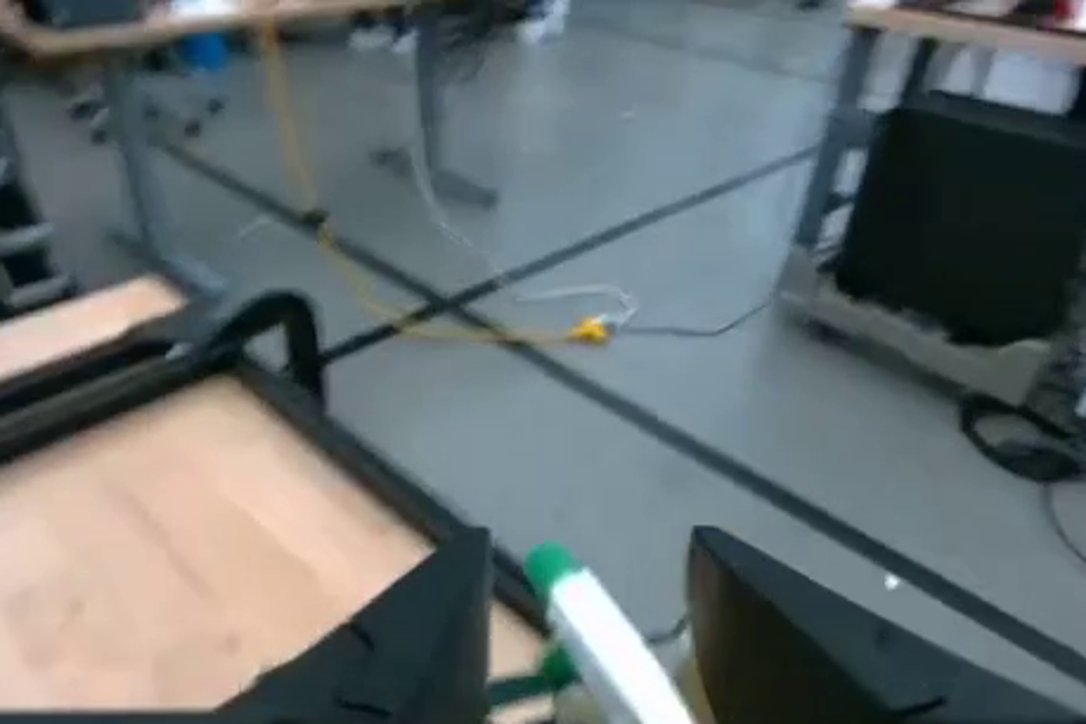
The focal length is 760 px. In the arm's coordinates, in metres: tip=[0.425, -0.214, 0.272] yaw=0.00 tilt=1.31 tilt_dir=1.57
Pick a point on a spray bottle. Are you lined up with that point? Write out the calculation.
Spray bottle: at (613, 670)
Where the gripper would land if lowered vertically: below the image
Gap right in the image: about 0.020 m
Gap up in the image: about 0.062 m
Image right, in the arm's axes = (cos(yaw), sin(yaw)) = (cos(0.00), sin(0.00)) = (1.000, 0.000)
Image up, in the arm's axes = (-sin(yaw), cos(yaw)) = (0.000, 1.000)
Move = gap right * image right + gap up * image up = 0.020 * (1.000, 0.000) + 0.062 * (0.000, 1.000) = (0.020, 0.062) m
Target = tip + move = (0.425, -0.214) + (0.020, 0.062) = (0.445, -0.152) m
Distance to move = sqrt(0.020^2 + 0.062^2) = 0.065 m
Lined up (within 0.02 m)? 0.065 >= 0.02, so no
